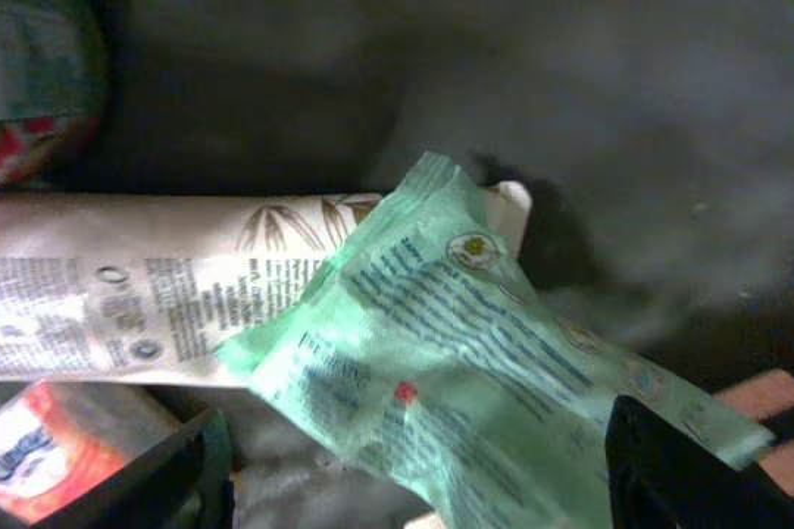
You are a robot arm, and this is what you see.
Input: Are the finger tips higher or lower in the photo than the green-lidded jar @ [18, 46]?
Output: Lower.
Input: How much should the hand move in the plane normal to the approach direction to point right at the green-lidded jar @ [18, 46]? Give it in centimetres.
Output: left by 7.8, then up by 7.0
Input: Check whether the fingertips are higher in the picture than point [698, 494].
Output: Yes.
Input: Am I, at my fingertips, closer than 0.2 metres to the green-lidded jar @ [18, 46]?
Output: Yes.
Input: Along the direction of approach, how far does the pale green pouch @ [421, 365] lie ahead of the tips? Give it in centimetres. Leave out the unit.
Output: 1.9
